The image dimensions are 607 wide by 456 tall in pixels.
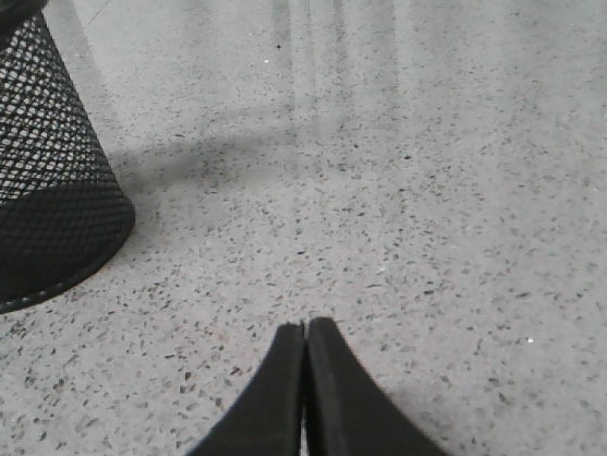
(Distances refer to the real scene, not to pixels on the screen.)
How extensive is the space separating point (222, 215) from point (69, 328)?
0.244 ft

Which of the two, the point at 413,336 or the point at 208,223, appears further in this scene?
the point at 208,223

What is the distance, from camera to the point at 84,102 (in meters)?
0.357

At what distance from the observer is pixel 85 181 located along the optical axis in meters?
0.208

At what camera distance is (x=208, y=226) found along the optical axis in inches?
8.92

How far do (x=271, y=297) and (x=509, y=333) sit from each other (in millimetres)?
78

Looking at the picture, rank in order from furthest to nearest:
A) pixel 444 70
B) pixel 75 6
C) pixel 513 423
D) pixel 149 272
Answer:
pixel 75 6 → pixel 444 70 → pixel 149 272 → pixel 513 423

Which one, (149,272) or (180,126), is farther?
(180,126)

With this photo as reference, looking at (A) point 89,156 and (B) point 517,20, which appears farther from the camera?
(B) point 517,20

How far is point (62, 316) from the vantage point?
0.651ft

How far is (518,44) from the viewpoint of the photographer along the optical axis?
31.5 centimetres

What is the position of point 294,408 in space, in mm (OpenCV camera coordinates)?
(-1, 27, 81)

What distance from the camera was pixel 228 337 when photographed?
0.177 m

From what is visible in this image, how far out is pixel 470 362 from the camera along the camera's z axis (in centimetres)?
15.4

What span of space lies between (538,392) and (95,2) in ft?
1.867

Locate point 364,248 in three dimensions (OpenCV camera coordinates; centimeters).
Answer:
(2.3, 0.8, 19.9)

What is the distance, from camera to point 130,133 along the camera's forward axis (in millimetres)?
308

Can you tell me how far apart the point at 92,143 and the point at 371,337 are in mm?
131

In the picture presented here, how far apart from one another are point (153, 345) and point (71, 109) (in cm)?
9.4

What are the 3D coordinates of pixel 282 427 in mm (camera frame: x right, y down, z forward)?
(-3, 27, 75)

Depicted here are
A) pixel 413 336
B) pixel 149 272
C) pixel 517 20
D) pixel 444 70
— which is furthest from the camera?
pixel 517 20

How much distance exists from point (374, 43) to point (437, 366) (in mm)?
257

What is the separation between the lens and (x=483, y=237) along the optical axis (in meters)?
0.193
